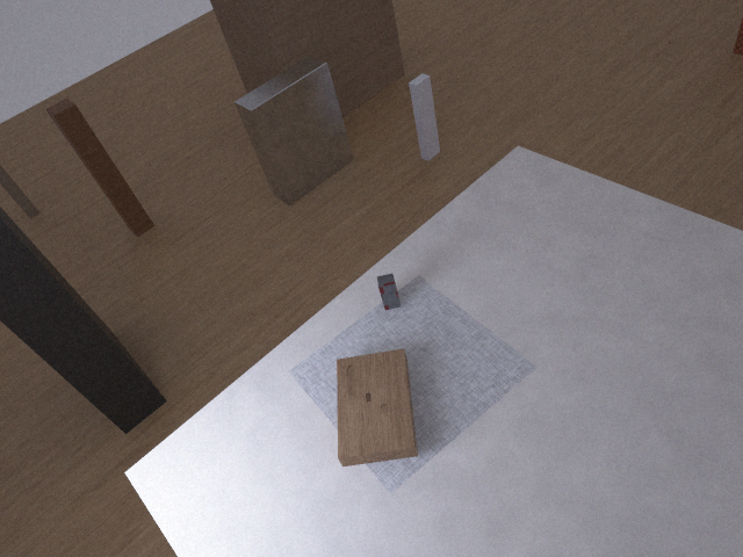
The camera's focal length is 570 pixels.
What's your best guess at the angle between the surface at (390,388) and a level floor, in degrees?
Approx. 0°

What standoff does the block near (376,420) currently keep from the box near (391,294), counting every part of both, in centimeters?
Approx. 12.4 centimetres

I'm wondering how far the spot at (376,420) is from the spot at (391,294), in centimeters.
Approx. 26.8 centimetres

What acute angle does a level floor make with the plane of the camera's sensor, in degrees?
Approx. 44°

